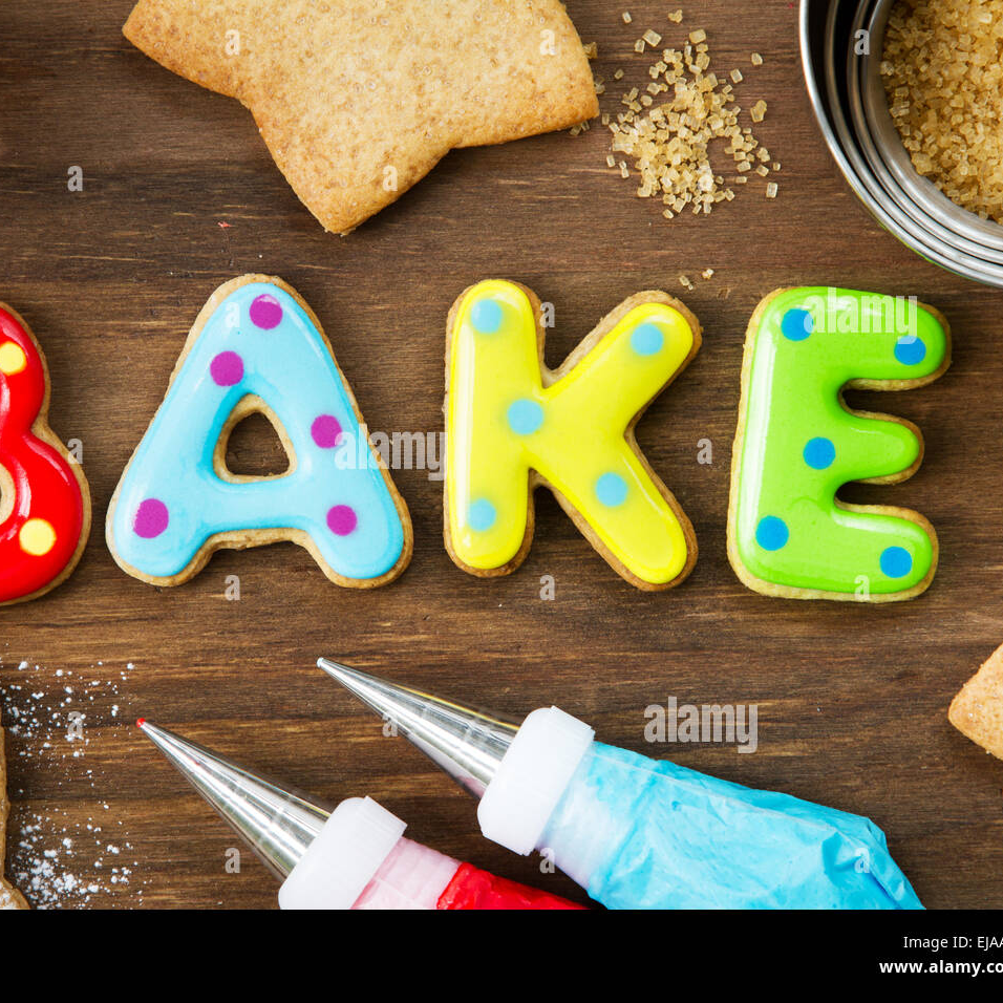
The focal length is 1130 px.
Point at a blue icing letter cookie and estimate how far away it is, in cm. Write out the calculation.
Position in the image: (244, 508)
Edge pixels: (231, 281), (272, 540)
Apparent size = sqrt((272 - 231)^2 + (540 - 281)^2) = 262 px
Physical size ≈ 5.4 cm
Depth = focal length * physical size / apparent size = 1130 * 5.4 / 262 = 23.3 cm
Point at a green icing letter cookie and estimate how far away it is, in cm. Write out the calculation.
Position in the image: (829, 445)
Edge pixels: (818, 598), (840, 290)
Apparent size = sqrt((840 - 818)^2 + (598 - 290)^2) = 309 px
Physical size ≈ 6.3 cm
Depth = focal length * physical size / apparent size = 1130 * 6.3 / 309 = 23.0 cm
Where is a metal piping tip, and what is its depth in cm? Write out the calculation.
Position in the image: (435, 725)
Edge pixels: (317, 661), (499, 761)
Apparent size = sqrt((499 - 317)^2 + (761 - 661)^2) = 208 px
Physical size ≈ 4.1 cm
Depth = focal length * physical size / apparent size = 1130 * 4.1 / 208 = 22.3 cm
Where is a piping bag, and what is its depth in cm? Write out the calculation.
Position in the image: (641, 813)
Edge pixels: (318, 662), (919, 908)
Apparent size = sqrt((919 - 318)^2 + (908 - 662)^2) = 649 px
Physical size ≈ 12.6 cm
Depth = focal length * physical size / apparent size = 1130 * 12.6 / 649 = 21.9 cm
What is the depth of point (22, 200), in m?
0.24
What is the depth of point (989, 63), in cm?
22.0
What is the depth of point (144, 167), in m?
0.24
